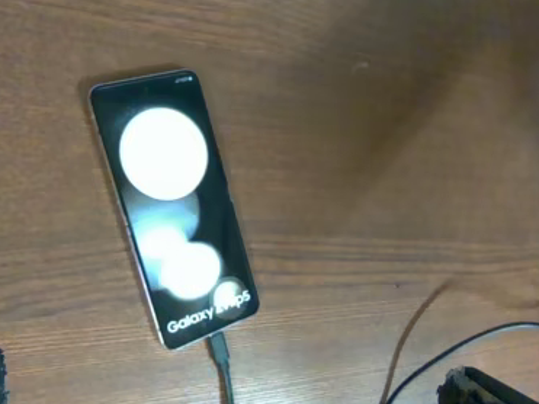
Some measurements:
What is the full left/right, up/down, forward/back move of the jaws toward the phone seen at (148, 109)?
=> 5.0 cm left, 0.7 cm up, 21.6 cm forward.
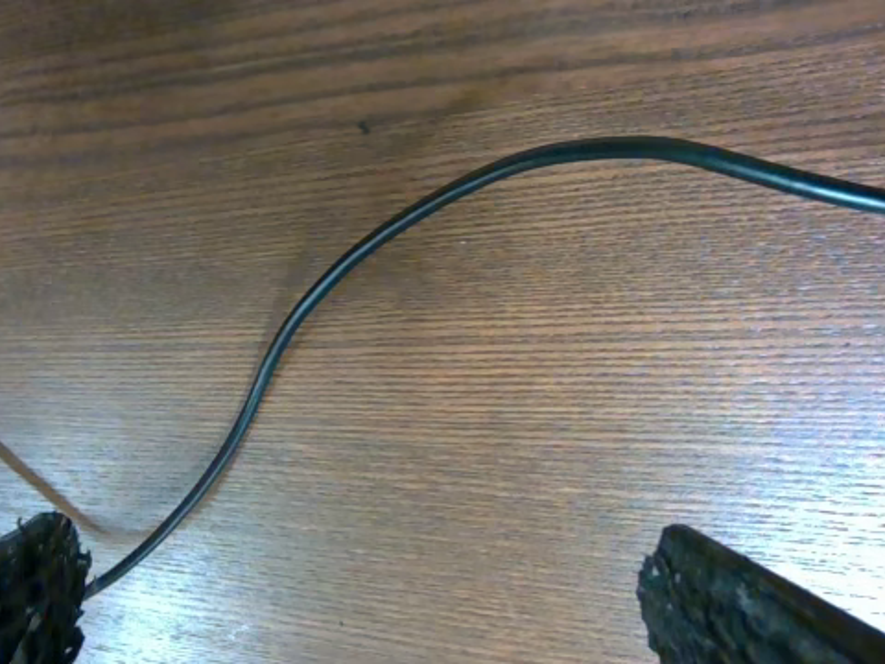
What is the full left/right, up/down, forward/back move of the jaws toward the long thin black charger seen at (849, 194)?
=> 11.8 cm right, 4.1 cm up, 7.6 cm forward.
